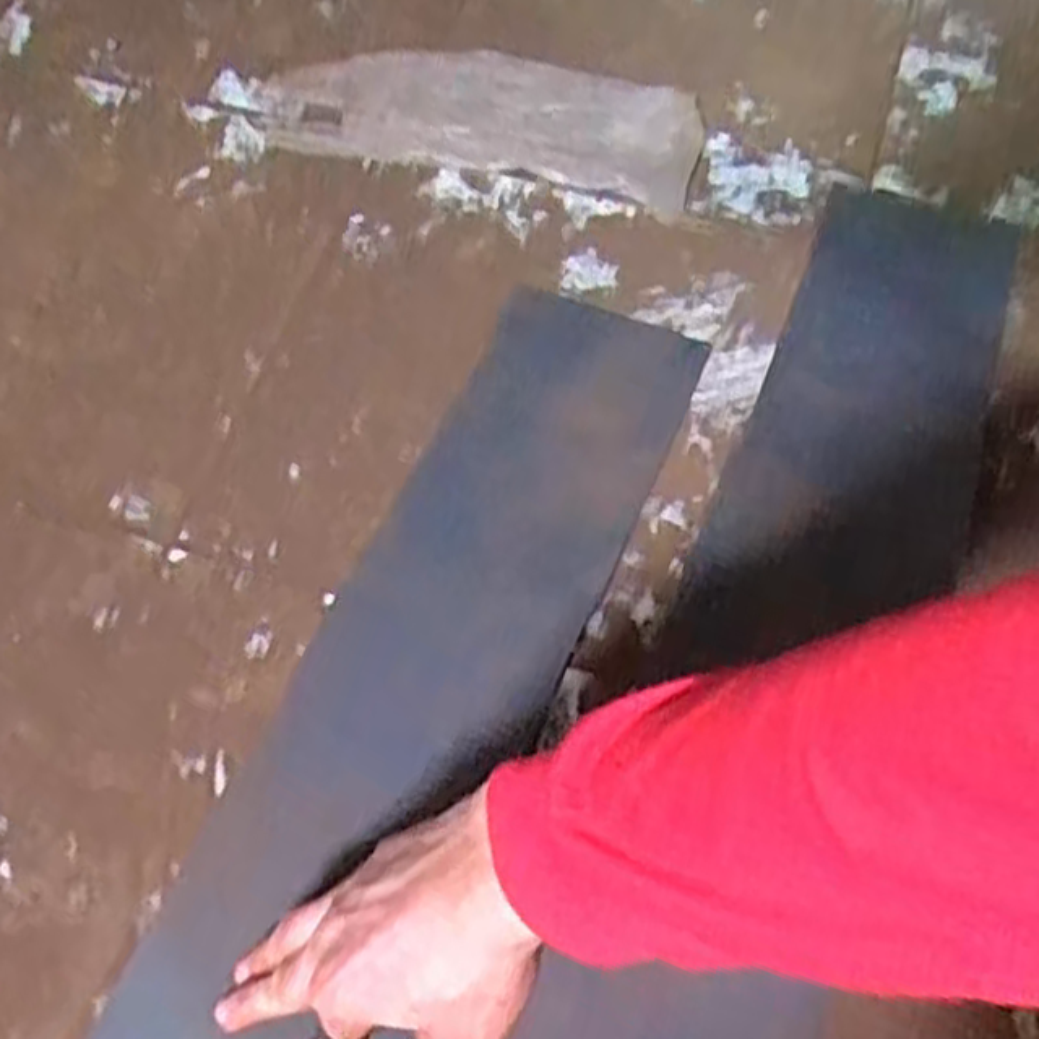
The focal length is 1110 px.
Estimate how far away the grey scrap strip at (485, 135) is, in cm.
69.9
